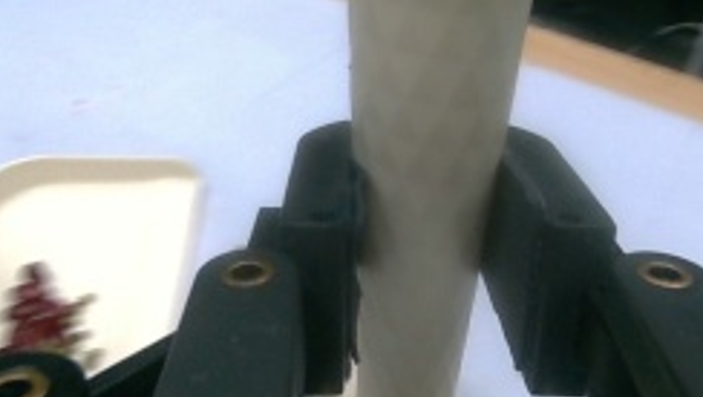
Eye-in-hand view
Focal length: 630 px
**Guess how far point x=324, y=199 is from the lens.**
Roughly 8.1 centimetres

**Are the camera and point x=36, y=205 separated by more than 40 centimetres? (yes/no)**
No

**Checking: how far is point x=36, y=205 from point x=669, y=280?**
Roughly 31.8 centimetres

**How far off is point x=669, y=280 from whoever took this picture?**
Roughly 7.1 centimetres

**quick check: point x=531, y=73 or point x=675, y=174 closer to cam?**
Point x=675, y=174

